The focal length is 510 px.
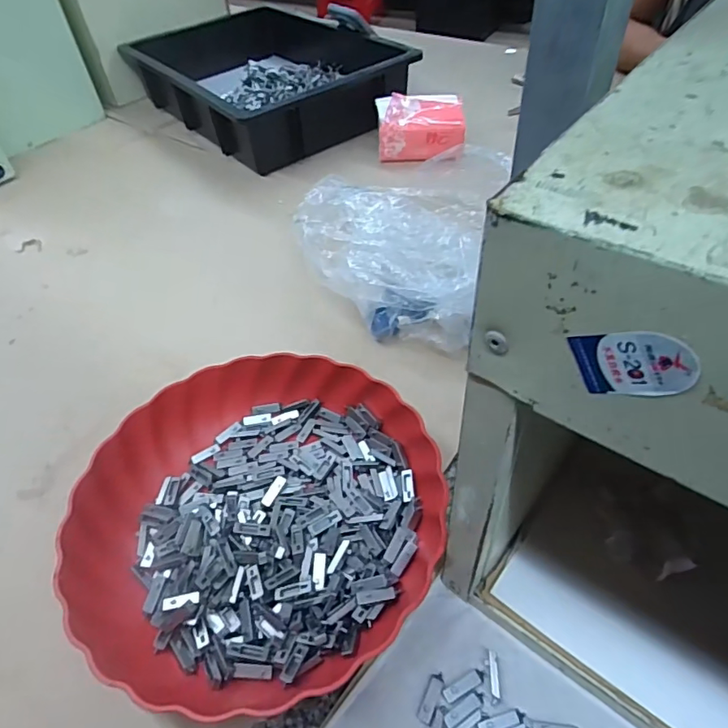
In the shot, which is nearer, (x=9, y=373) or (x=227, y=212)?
(x=9, y=373)

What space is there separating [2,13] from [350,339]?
74.7 cm

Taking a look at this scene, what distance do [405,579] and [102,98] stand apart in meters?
0.983

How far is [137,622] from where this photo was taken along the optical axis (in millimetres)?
316

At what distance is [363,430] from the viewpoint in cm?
40.7

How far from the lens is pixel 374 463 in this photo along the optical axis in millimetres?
390

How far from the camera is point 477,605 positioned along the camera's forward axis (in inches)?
12.73

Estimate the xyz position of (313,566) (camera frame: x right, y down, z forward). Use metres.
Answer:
(-0.032, 0.129, 0.325)

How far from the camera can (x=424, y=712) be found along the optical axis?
0.291m

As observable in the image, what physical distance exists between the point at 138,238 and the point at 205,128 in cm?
28.7

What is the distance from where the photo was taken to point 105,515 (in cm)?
35.3

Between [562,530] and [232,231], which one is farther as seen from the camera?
[232,231]

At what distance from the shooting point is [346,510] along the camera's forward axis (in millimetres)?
361

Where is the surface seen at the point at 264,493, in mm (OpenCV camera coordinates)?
(-73, 95, 376)

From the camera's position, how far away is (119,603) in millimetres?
319

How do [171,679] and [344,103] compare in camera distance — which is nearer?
[171,679]

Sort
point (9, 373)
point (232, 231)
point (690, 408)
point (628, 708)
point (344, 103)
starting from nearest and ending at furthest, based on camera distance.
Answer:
point (690, 408) → point (628, 708) → point (9, 373) → point (232, 231) → point (344, 103)

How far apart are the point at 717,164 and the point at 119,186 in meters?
0.768

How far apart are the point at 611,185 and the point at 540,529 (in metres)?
0.263

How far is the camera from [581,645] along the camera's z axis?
12.15 inches

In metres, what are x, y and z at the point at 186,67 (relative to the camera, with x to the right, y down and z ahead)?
(-0.329, -0.548, 0.943)

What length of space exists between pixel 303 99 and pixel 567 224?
2.122 feet

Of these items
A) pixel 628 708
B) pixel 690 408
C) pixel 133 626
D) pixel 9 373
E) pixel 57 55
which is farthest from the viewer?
pixel 57 55
